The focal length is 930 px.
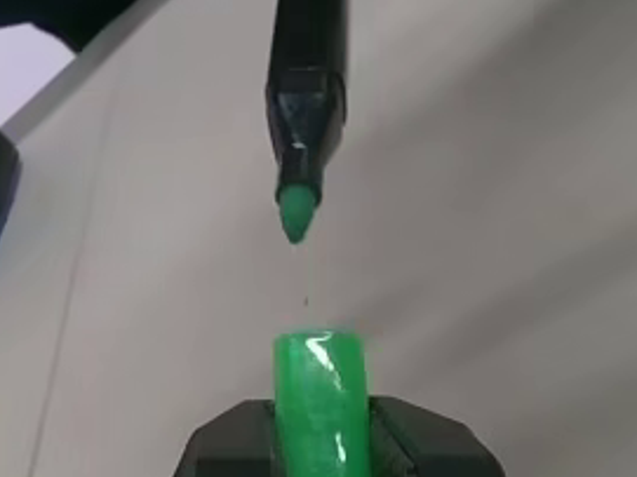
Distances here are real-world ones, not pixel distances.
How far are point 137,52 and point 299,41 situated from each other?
0.491 metres

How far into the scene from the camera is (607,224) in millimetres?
211

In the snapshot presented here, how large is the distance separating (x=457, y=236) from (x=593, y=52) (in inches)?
2.44

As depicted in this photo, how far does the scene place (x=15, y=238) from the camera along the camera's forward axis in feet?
1.731

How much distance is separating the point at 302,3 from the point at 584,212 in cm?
10.7

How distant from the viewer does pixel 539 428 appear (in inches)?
7.30

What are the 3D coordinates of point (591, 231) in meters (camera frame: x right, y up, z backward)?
(0.060, 0.001, -0.213)

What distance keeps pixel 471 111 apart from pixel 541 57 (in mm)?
24

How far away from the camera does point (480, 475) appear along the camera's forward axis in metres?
0.077

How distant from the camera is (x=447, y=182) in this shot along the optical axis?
26.2 cm

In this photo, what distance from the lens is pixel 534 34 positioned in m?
0.283

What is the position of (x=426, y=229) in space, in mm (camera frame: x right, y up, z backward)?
(29, 2, -255)

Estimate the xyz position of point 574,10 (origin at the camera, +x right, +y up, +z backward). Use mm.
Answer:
(71, 63, -277)

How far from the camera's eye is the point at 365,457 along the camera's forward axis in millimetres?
90

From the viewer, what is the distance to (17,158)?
619 mm

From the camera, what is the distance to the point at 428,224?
0.255m

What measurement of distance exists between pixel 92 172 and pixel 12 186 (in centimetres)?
11.4
